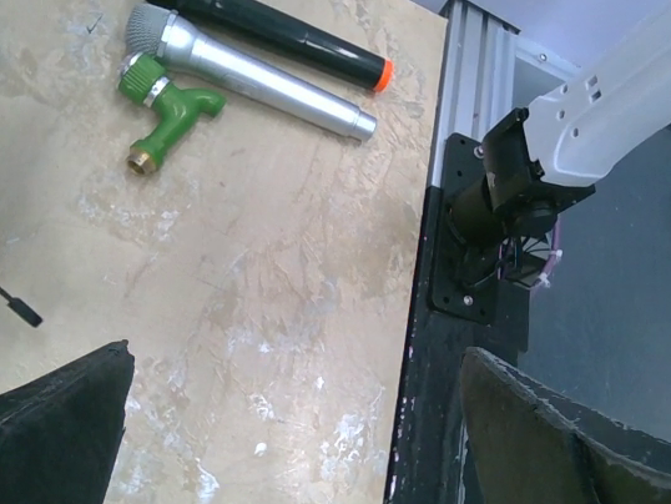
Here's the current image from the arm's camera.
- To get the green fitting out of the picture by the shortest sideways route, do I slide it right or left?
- Left
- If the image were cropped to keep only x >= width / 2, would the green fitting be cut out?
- Yes
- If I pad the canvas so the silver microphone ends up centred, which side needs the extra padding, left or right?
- Left
